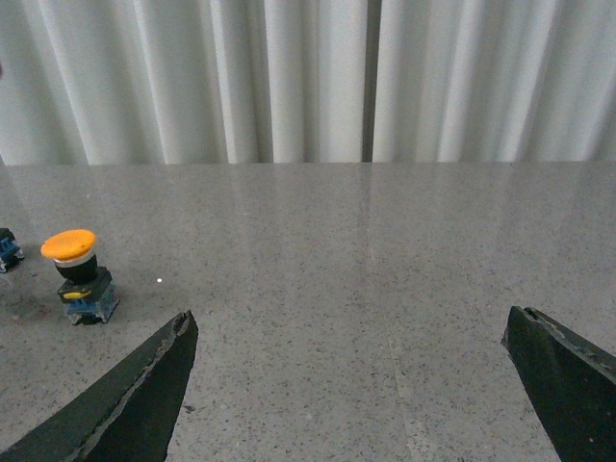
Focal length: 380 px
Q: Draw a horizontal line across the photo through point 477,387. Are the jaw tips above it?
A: yes
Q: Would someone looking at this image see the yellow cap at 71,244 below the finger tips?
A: no
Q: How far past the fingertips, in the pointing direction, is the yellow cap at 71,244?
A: 0.181 metres
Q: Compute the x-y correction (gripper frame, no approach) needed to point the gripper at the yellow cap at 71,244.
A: left 0.196 metres and down 0.088 metres
